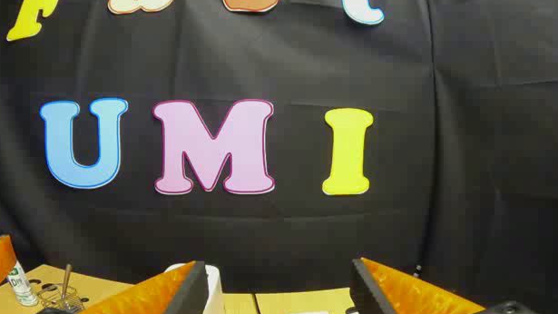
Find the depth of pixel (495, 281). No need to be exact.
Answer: Approximately 28 in.
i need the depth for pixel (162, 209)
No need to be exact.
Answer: Approximately 34 in.
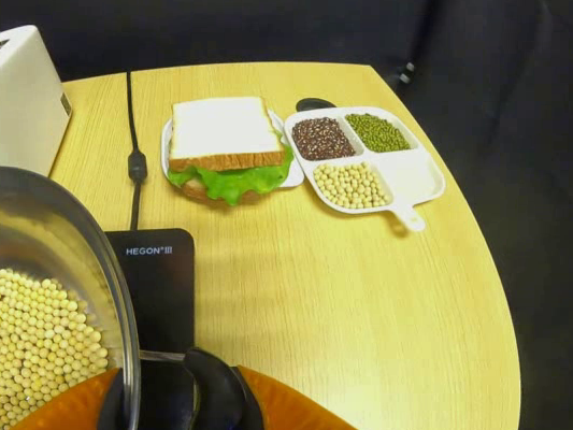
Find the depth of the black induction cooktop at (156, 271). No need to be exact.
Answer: Approximately 9 in.
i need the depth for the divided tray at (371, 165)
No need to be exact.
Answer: Approximately 14 in.
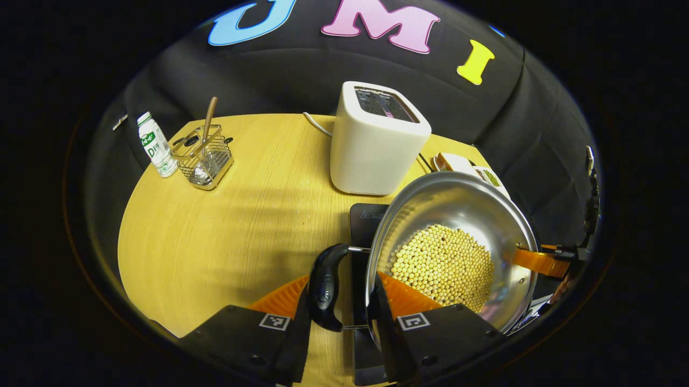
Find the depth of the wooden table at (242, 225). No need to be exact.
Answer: Approximately 8 in.
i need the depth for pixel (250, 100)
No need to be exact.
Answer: Approximately 16 in.
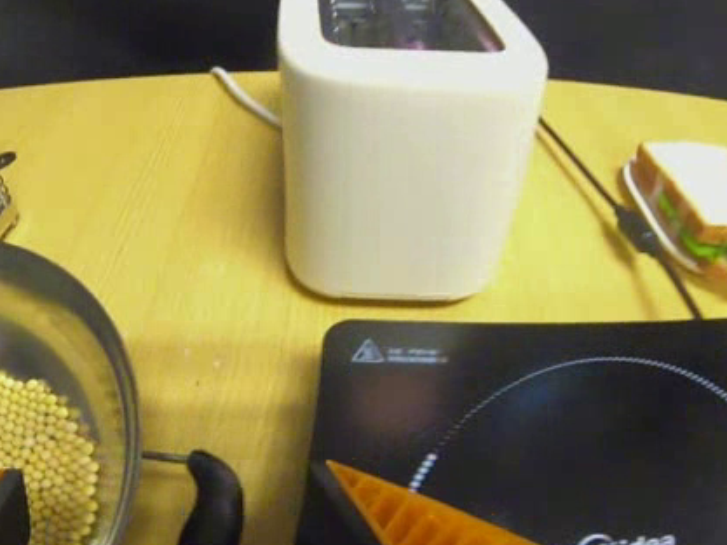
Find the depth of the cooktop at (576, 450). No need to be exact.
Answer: Approximately 9 in.
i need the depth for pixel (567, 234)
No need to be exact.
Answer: Approximately 15 in.
